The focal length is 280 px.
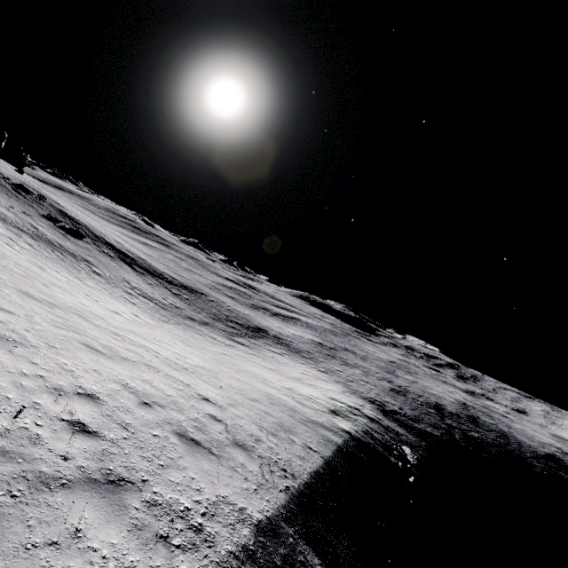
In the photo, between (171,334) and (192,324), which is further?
(192,324)

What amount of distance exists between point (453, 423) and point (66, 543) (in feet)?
171

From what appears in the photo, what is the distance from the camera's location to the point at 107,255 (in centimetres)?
3659

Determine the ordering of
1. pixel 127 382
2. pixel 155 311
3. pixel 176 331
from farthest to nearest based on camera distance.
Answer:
1. pixel 155 311
2. pixel 176 331
3. pixel 127 382

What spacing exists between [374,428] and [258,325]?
28409 millimetres

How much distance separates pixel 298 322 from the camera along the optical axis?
76125mm

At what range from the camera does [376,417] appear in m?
28.1

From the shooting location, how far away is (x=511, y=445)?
44938 mm

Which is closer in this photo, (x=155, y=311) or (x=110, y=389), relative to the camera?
(x=110, y=389)

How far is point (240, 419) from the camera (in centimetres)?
943

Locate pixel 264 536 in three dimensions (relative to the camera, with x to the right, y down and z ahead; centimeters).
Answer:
(-34, 446, 501)

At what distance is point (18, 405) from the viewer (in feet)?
13.7

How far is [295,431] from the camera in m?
11.7

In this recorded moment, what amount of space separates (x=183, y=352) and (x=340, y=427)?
10.5 meters

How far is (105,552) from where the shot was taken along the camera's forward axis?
3045mm

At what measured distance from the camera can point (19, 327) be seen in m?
6.74

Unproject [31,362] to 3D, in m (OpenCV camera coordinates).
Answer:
(-4.84, 1.51, 5.45)

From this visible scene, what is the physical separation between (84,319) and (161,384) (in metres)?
5.27

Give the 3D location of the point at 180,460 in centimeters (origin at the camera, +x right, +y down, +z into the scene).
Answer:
(-196, 335, 539)

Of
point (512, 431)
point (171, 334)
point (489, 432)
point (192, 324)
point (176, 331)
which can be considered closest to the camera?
point (171, 334)

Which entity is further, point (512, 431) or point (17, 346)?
point (512, 431)

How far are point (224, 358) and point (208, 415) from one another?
14180 mm

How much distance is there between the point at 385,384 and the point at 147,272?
137ft
